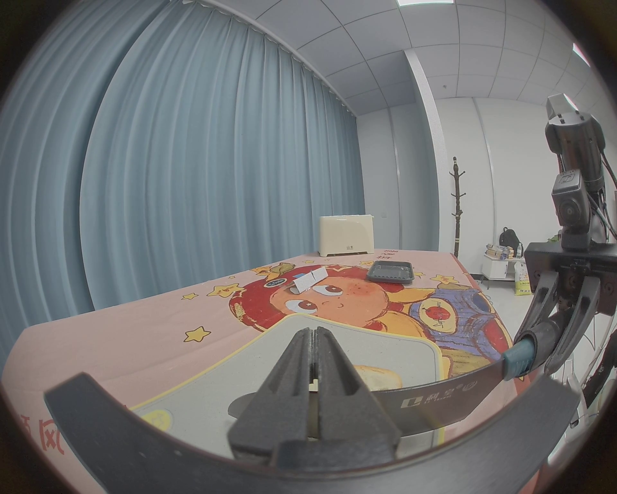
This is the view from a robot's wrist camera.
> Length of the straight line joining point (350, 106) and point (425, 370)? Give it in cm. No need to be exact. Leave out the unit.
337
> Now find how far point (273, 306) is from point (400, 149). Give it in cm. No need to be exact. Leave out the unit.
303
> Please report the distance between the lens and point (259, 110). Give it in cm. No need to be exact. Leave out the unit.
101
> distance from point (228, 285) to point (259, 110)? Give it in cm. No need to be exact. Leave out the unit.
130
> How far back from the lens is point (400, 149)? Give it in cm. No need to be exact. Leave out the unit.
226
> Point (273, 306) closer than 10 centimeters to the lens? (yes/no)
no
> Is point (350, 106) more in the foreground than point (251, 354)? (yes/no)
no
